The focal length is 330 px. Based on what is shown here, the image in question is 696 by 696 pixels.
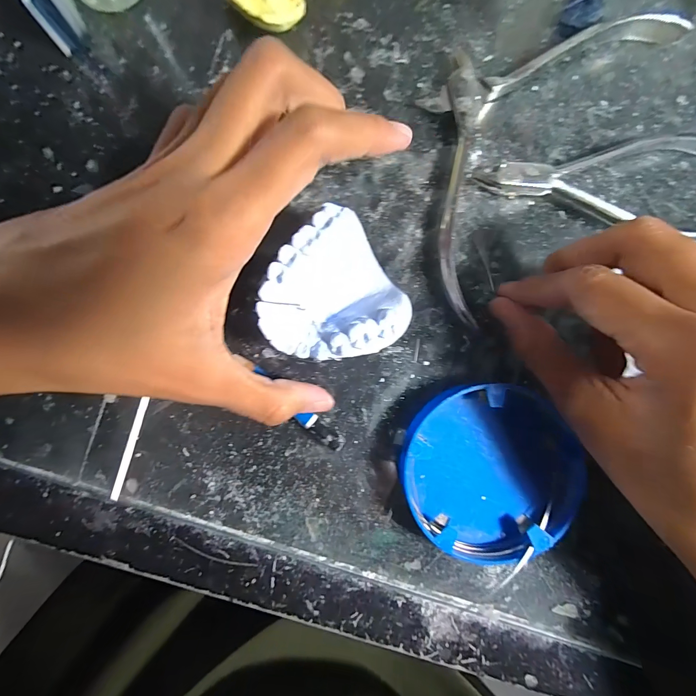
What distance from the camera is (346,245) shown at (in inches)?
5.61

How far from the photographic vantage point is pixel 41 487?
6.25 inches

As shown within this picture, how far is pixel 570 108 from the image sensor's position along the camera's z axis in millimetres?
161

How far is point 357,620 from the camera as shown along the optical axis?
16.6cm

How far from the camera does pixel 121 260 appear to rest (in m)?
0.096

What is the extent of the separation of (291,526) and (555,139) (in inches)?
8.96

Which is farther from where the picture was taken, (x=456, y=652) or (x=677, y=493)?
(x=456, y=652)

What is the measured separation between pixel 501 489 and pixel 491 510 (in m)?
0.012

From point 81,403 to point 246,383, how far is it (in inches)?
3.81

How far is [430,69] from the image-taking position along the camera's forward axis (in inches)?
6.22

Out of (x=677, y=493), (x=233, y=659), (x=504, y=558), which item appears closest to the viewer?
(x=677, y=493)

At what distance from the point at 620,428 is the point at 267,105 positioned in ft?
0.526

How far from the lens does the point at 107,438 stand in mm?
160

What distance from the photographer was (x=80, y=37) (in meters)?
0.151

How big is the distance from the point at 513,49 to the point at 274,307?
0.550 feet

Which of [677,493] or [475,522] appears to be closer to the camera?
[677,493]

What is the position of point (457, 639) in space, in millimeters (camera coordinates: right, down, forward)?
(55, 147, 168)

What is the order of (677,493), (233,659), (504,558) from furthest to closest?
(233,659)
(504,558)
(677,493)

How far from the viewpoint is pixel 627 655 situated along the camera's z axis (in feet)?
0.535

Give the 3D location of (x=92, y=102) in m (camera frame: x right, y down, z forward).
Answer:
(-0.118, -0.113, 0.154)

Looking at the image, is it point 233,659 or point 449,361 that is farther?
point 233,659

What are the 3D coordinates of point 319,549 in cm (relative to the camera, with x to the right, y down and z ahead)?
(-1.4, 10.0, 16.5)

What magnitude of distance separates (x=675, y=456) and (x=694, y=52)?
0.648 ft
